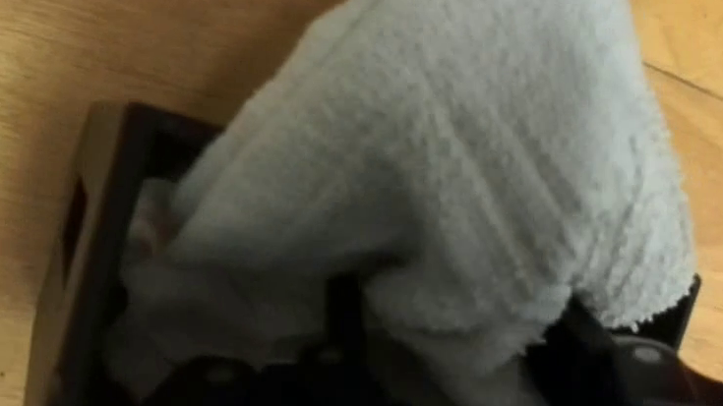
Please compare point <64, 390> and point <283, 317> and say which is nearer to the camera. Tell me briefly. Answer: Should be point <64, 390>.
Please compare point <702, 68> and point <536, 13> and say which is nearer to the camera. Tell me briefly. Answer: Should be point <536, 13>.
Please compare point <571, 293> and point <3, 377> and say which is nearer to the camera. Tell me briefly. Answer: Should be point <571, 293>.
What distance separates point <704, 354> from the camera? Answer in a sentence. Answer: The camera is 36.6 centimeters from point <704, 354>.
how far apart point <704, 354> and point <571, 293>
Tell me briefly. Answer: About 26.4 centimeters, straight-line.
